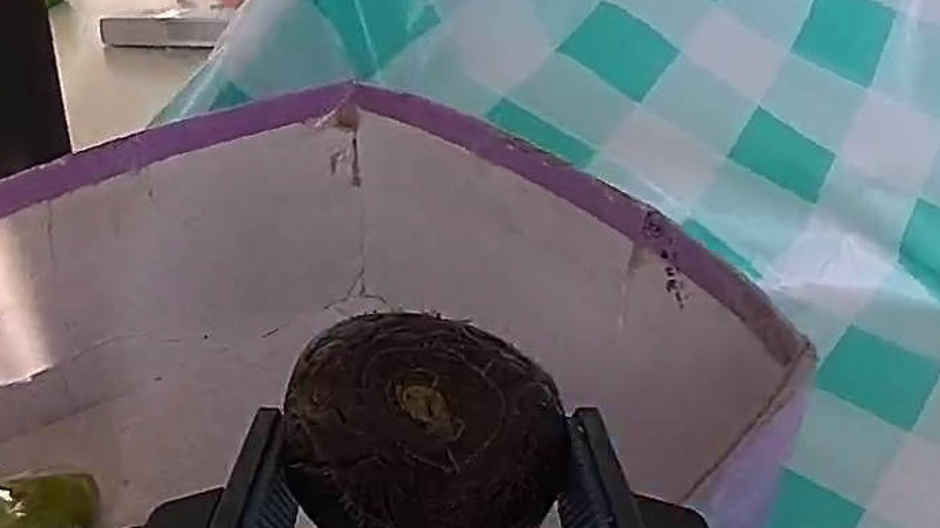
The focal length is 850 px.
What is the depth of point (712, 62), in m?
0.489
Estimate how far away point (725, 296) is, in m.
0.248
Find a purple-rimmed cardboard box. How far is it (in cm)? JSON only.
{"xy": [498, 151], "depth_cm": 32.9}
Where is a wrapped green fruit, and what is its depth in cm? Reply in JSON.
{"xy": [24, 514], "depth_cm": 26.1}
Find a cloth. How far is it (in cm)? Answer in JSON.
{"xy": [899, 166], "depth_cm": 45.1}
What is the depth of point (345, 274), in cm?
42.0
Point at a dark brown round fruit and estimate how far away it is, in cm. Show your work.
Position in the image: (424, 447)
Edges: (290, 380), (549, 509)
Span in the image = sqrt((549 - 290)^2 + (509 - 380)^2) = 289 px
Physical span ≈ 4.0 cm
Distance from the camera = focal length * physical span / span in the image = 850 * 4.0 / 289 = 11.8 cm
